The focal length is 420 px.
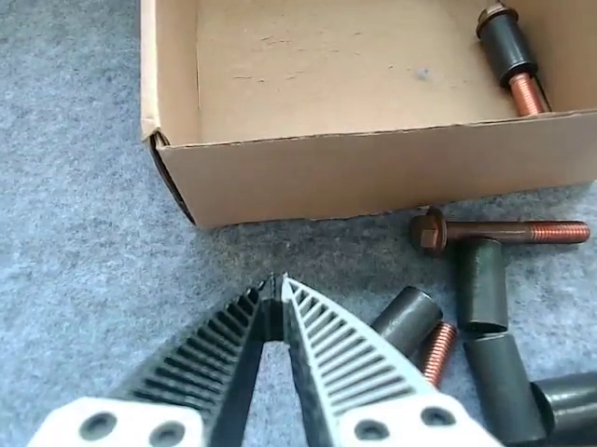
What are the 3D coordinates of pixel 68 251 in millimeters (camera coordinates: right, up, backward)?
(-89, -13, -170)

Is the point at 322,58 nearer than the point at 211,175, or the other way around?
the point at 211,175

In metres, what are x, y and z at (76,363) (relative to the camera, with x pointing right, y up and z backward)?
(-0.077, -0.052, -0.153)

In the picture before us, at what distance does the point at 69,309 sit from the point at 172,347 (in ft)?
0.29

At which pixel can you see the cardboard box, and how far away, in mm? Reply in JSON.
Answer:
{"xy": [372, 173], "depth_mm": 147}

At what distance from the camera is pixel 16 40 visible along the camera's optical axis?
213mm

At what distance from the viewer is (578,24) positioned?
0.573 feet

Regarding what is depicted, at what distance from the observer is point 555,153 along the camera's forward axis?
5.91 inches

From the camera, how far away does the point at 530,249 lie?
0.586ft

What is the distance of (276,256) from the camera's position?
172mm

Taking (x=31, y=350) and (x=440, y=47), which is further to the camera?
(x=440, y=47)

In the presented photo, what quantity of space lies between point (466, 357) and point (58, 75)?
220 mm

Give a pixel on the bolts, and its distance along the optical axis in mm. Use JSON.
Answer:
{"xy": [503, 230], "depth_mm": 172}

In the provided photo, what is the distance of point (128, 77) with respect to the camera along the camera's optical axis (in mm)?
208

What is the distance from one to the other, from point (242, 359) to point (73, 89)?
170 millimetres

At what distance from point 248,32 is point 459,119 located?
11.3 cm

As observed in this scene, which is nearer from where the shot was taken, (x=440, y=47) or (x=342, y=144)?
(x=342, y=144)

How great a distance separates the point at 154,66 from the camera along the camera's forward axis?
4.85 inches

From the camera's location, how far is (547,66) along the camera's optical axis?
196mm
